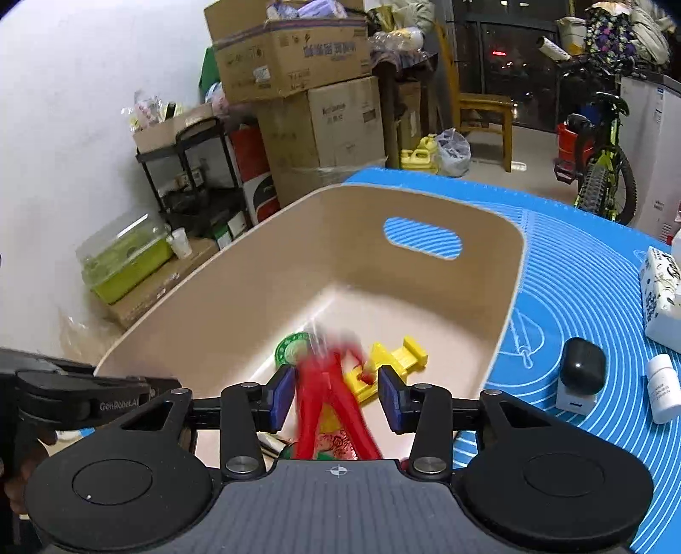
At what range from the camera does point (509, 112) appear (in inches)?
54.82

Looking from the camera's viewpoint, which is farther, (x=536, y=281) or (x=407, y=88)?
(x=407, y=88)

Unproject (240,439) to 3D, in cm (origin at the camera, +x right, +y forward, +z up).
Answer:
(-2.3, 6.6, -3.2)

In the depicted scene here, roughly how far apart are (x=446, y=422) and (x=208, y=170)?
125.9 cm

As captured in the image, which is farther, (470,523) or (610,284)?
(610,284)

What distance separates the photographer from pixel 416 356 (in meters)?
0.268

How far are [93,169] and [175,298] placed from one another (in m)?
1.097

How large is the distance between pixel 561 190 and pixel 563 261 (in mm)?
1537

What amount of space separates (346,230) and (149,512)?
31.1 centimetres

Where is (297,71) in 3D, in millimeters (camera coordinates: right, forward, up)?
(-117, 711, 631)

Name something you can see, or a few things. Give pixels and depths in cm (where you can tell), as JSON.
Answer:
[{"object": "small white bottle", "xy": [663, 390]}, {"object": "tissue pack", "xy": [662, 294]}, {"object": "blue mat", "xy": [588, 264], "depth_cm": 33.9}, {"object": "green tin", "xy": [290, 347], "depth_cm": 28.7}, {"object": "beige bin", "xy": [509, 298]}]

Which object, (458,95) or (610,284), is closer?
(610,284)

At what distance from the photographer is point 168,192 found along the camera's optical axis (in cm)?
103.1

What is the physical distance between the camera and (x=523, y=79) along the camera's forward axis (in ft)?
6.591

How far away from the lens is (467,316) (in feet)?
0.956

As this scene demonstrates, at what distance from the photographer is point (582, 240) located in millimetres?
376

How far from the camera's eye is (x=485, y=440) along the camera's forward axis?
7.2 centimetres

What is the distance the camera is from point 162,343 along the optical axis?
0.211 m
